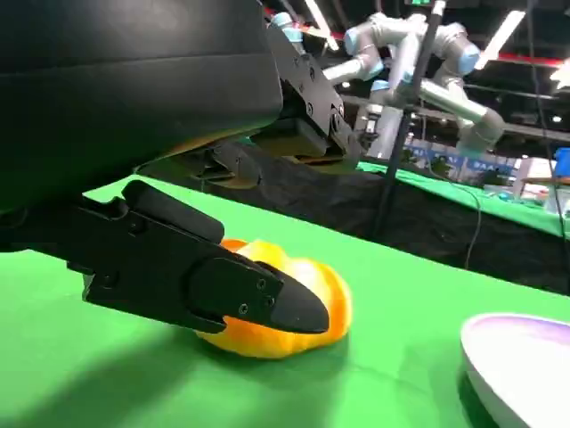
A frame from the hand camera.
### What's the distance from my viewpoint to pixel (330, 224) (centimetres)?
From the viewpoint of this photo, pixel (330, 224) is 94.1 cm away.

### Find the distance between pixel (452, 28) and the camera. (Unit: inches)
Pixel (452, 28) sits 62.7 in from the camera.

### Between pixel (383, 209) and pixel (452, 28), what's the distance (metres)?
The Euclidean distance from pixel (383, 209) to pixel (452, 28) measures 1.228 m.

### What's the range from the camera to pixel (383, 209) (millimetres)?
Pixel (383, 209) is at a depth of 872 mm.

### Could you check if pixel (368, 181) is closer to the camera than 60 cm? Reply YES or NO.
NO

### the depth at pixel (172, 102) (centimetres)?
The distance from the camera to pixel (172, 102) is 6.4 cm.

